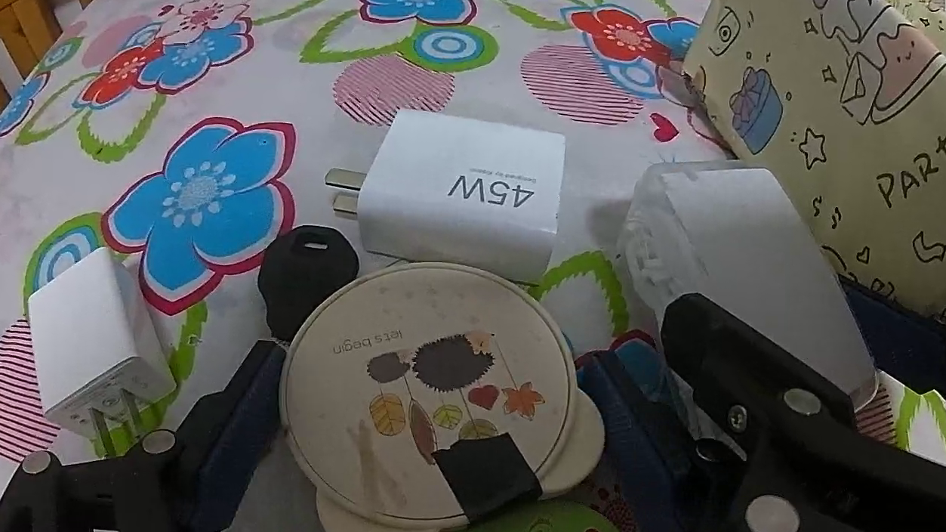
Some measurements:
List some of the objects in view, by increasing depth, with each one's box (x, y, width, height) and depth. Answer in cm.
1. white power adapter: [28, 248, 147, 199], 9.8 cm
2. white power adapter: [327, 110, 238, 173], 12.6 cm

